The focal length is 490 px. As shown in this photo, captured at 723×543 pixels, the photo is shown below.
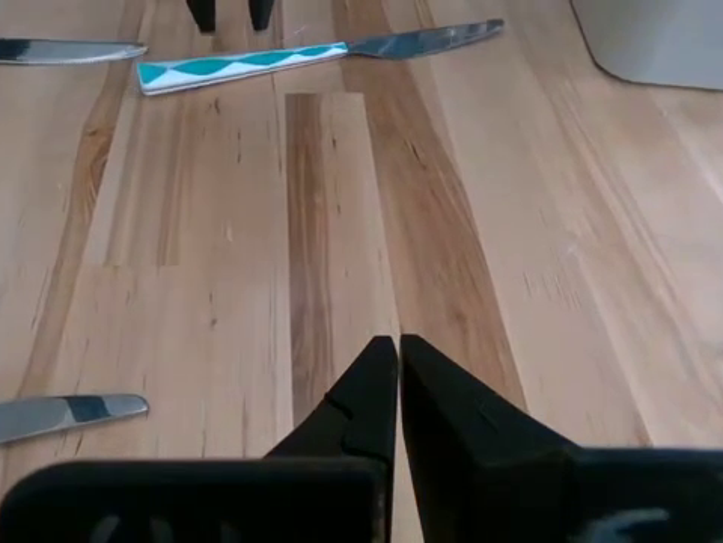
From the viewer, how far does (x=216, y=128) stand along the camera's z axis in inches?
9.98

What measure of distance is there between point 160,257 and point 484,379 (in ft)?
0.471

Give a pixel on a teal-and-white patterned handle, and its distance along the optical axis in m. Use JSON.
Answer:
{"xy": [244, 64], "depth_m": 0.277}

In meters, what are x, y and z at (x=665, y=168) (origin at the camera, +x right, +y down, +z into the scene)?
(0.164, -0.056, 0.266)

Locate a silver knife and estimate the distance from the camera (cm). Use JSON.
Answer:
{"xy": [11, 50], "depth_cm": 27.2}

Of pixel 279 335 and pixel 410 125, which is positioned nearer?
pixel 279 335

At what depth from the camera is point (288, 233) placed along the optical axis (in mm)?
221

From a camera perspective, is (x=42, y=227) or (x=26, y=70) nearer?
(x=42, y=227)

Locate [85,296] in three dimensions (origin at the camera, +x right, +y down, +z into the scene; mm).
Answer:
(-112, 10, 194)

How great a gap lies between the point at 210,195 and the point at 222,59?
97mm

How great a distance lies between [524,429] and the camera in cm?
6.5

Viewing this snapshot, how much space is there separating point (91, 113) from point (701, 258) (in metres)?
0.313

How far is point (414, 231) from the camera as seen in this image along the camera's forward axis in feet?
0.747

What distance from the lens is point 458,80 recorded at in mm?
294

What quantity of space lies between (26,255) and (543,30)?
333 mm

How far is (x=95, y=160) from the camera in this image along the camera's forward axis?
9.22 inches

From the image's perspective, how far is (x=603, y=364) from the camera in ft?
0.651

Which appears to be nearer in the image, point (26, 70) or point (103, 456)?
point (103, 456)

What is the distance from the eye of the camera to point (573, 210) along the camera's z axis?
243 millimetres
